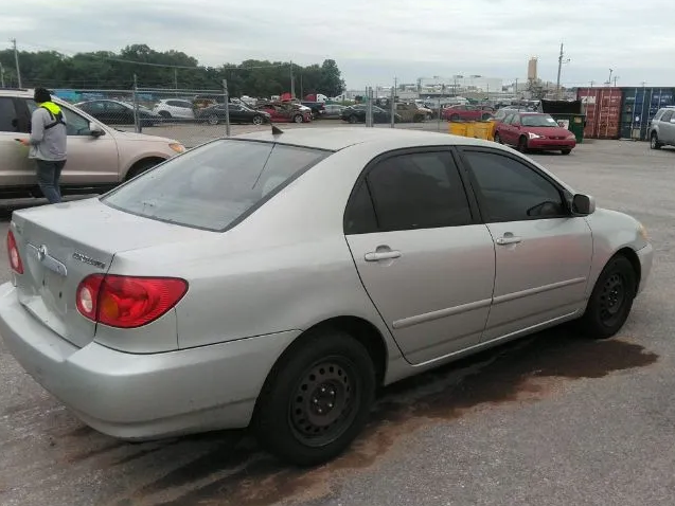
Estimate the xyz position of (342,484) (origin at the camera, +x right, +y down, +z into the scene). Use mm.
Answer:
(26, 1062, 2963)

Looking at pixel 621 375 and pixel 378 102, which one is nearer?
pixel 621 375

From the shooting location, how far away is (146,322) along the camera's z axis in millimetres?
2557

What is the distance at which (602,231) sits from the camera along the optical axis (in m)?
4.43

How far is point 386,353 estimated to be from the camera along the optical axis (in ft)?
10.8

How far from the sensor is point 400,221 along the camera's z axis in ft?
10.9

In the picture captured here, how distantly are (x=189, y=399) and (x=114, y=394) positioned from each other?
28cm

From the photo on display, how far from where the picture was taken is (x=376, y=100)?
38.7 m

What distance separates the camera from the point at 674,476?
2.97 meters

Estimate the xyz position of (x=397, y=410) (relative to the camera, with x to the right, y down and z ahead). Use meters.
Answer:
(0.35, 0.91, 3.71)

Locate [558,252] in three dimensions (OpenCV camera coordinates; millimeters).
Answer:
(1419, -4, 4070)

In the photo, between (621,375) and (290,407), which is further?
(621,375)

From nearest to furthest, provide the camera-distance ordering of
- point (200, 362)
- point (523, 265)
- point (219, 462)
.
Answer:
1. point (200, 362)
2. point (219, 462)
3. point (523, 265)

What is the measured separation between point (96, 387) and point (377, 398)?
178cm

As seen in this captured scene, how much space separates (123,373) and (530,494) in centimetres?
183

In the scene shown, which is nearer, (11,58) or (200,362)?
(200,362)

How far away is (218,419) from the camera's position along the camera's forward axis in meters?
2.77

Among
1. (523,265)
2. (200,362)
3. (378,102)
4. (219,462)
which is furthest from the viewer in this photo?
(378,102)

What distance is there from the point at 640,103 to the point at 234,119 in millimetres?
19653

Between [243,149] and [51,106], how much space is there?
5.63 meters

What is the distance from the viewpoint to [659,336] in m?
4.85

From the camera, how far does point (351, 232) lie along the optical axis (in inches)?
123

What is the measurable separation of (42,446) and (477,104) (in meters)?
60.4
